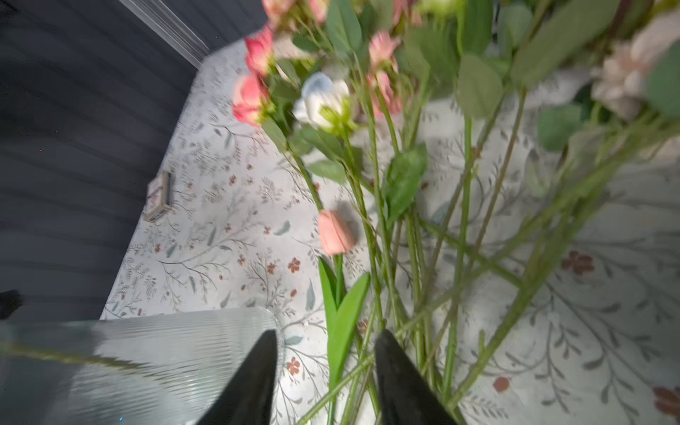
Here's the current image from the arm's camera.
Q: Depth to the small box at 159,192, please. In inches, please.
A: Around 18.8 in.
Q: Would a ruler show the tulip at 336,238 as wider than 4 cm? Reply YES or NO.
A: NO.
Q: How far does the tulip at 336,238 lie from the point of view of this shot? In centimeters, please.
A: Around 22.9 cm.
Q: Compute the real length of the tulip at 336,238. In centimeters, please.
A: Around 4.3 cm.
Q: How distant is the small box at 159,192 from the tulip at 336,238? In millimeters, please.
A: Around 430 mm.
